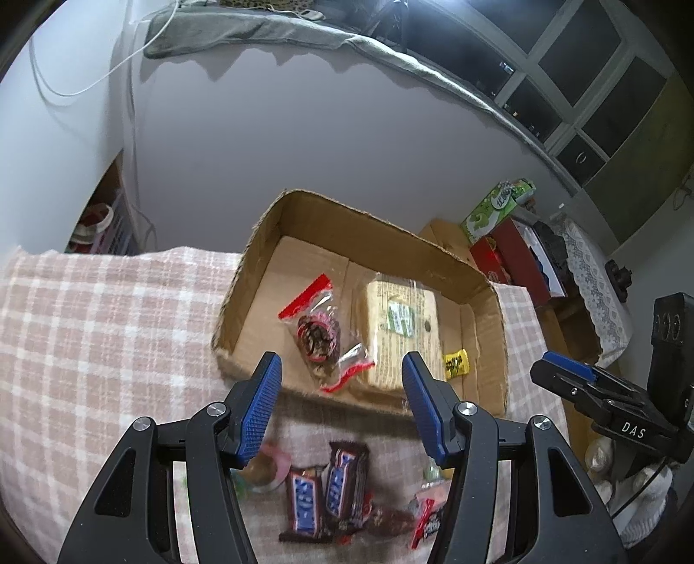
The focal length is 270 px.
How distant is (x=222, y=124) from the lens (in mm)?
468

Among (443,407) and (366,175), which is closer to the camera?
(443,407)

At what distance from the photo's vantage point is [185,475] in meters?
0.138

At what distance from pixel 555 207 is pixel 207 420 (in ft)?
4.480

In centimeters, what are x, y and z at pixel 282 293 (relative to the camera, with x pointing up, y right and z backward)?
(-0.5, -5.5, -24.6)

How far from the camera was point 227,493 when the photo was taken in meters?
0.044

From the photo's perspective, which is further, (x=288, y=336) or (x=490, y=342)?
(x=490, y=342)

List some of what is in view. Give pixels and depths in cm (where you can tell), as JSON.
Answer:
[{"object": "red packet", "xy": [423, 516]}, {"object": "yellow candy", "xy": [456, 364], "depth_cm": 26.3}, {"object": "open cardboard box", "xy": [490, 303], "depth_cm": 28.0}, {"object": "wrapped pale cake", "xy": [399, 329], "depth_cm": 23.3}, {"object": "dark biscuit", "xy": [319, 334], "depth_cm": 20.4}]

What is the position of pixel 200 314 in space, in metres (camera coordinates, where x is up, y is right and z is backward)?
(-0.023, -0.124, -0.210)

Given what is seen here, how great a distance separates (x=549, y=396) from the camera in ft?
1.046

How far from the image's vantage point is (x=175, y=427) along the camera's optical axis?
0.218 ft

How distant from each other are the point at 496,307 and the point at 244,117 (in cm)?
59.2

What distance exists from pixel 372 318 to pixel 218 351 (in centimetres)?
13.5

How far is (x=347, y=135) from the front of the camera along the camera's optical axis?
1.849 ft

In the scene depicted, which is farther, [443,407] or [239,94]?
[239,94]

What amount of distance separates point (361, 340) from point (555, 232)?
1.279 meters

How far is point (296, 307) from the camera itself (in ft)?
0.733

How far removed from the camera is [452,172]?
27.70 inches
